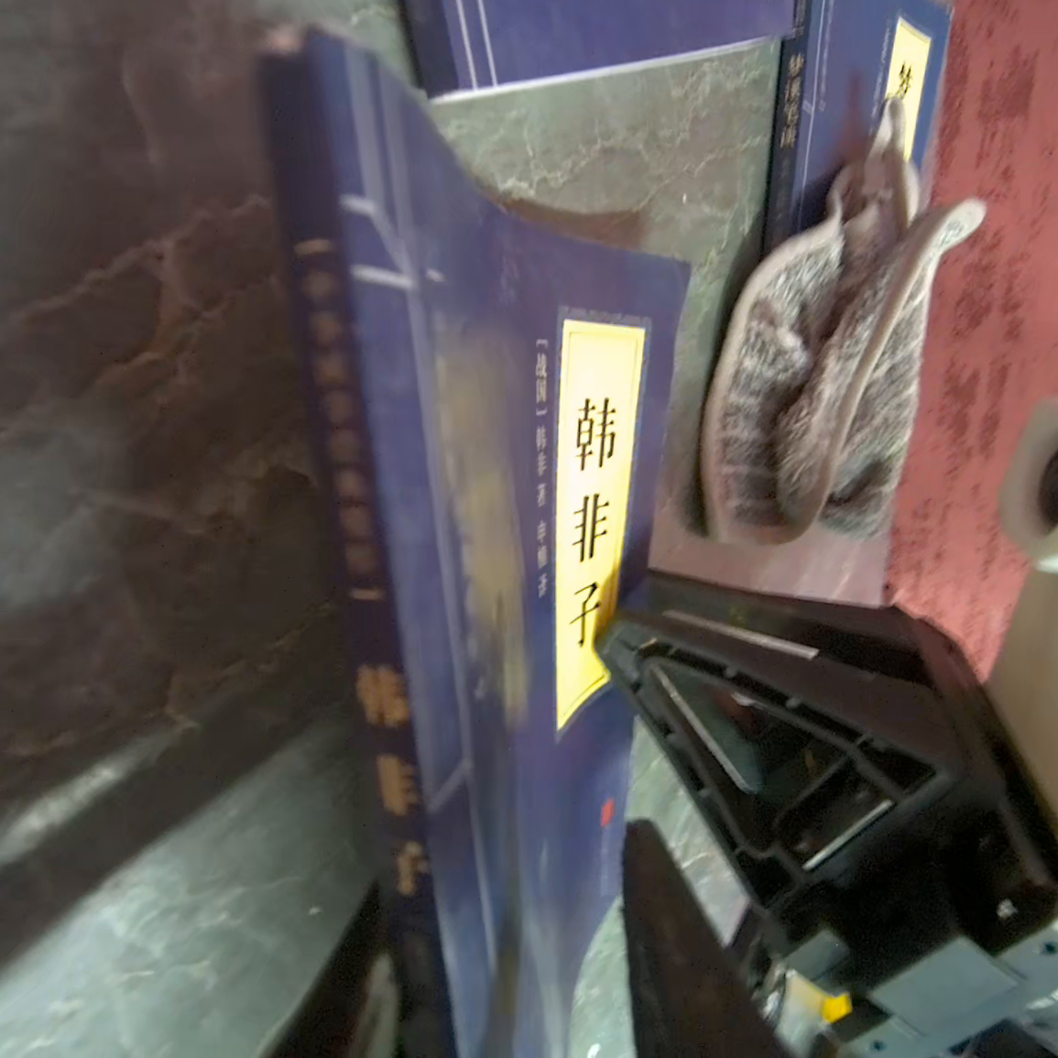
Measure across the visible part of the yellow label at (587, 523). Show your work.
Actual size: about 8.8 cm
Opposite edges: (572, 716), (604, 324)
Apparent size = sqrt((604 - 572)^2 + (716 - 324)^2) = 393 px
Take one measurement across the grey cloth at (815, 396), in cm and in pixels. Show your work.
Actual size: about 16.8 cm
Opposite edges: (769, 544), (900, 130)
Apparent size = sqrt((900 - 769)^2 + (544 - 130)^2) = 434 px
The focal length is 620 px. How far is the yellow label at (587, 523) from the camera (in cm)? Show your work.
Distance from the camera = focal length * actual size / apparent size = 620 * 8.8 / 393 = 13.9 cm
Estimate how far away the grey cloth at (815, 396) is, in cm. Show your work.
Distance from the camera = focal length * actual size / apparent size = 620 * 16.8 / 434 = 24.0 cm
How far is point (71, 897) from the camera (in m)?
0.09
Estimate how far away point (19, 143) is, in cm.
7.0
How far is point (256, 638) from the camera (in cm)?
10.1
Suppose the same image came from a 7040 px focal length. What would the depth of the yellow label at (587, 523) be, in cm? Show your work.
Distance from the camera = focal length * actual size / apparent size = 7040 * 8.8 / 393 = 157.6 cm
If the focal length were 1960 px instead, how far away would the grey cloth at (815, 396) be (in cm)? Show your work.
Distance from the camera = focal length * actual size / apparent size = 1960 * 16.8 / 434 = 75.9 cm
